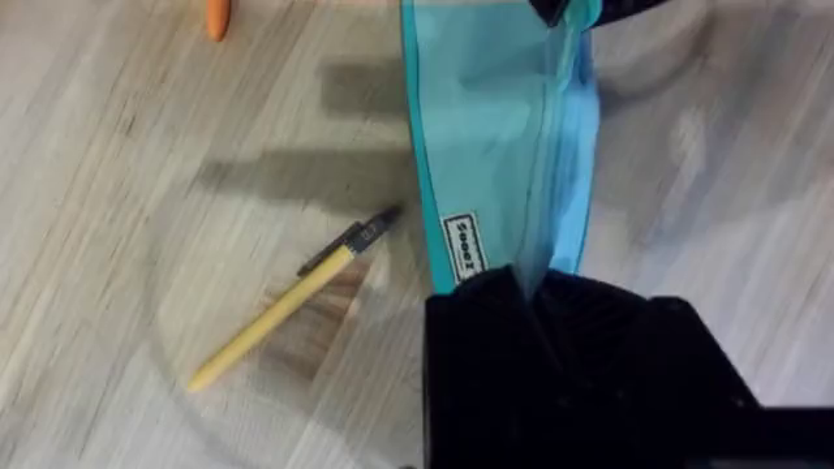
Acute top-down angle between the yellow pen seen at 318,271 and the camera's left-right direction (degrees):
41
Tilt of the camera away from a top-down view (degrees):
6
